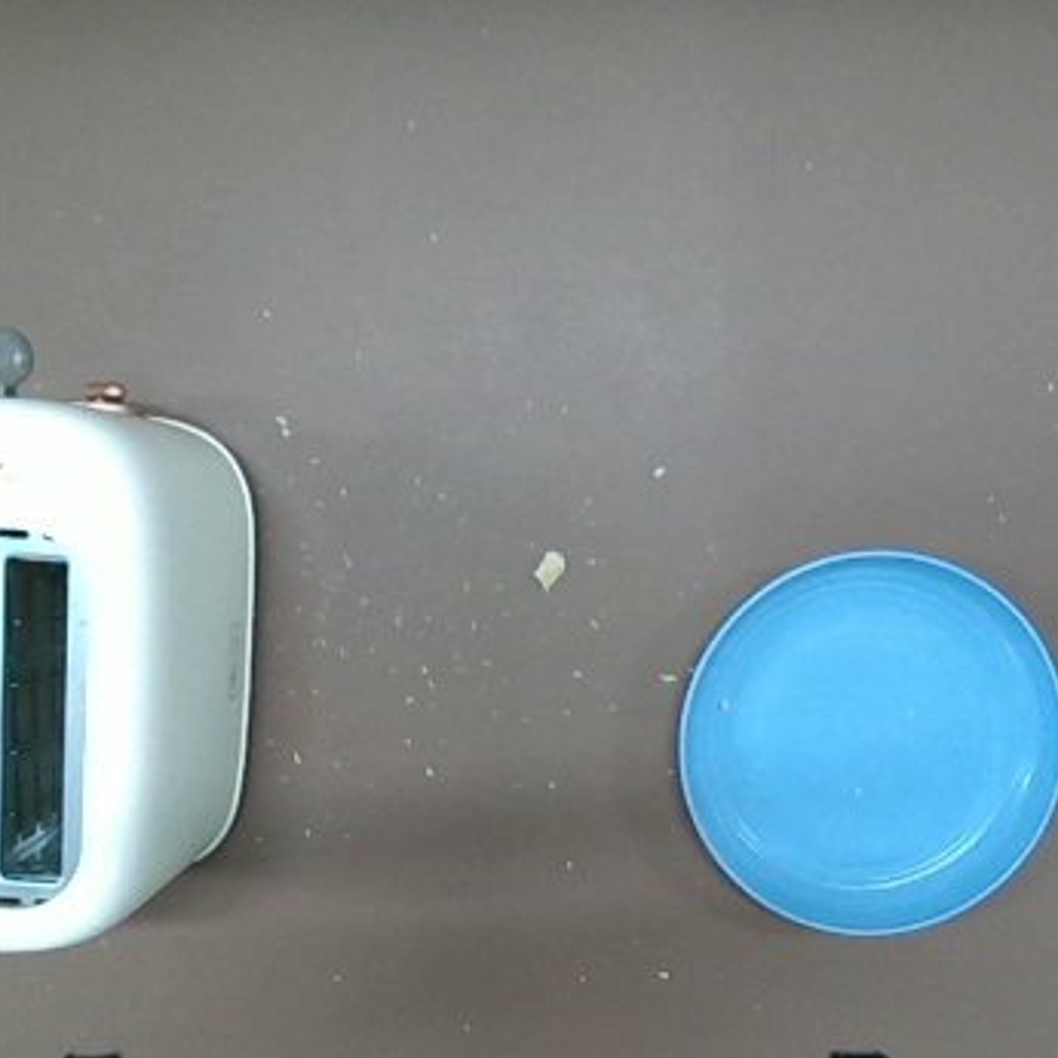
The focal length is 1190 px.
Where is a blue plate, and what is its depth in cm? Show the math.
Pixel: (875, 731)
Opposite edges: (874, 553), (874, 933)
Span in the image = 933 - 553 = 380 px
Physical span ≈ 19.8 cm
Distance = focal length · physical span / span in the image = 1190 · 19.8 / 380 = 62.0 cm
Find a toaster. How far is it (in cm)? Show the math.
Pixel: (26, 694)
Opposite edges: (3, 950), (26, 343)
Span in the image = √((26 - 3)² + (950 - 343)²) = 607 px
Physical span ≈ 24.2 cm
Distance = focal length · physical span / span in the image = 1190 · 24.2 / 607 = 47.4 cm
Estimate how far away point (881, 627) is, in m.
0.615
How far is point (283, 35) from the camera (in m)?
0.595
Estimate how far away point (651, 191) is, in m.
0.602
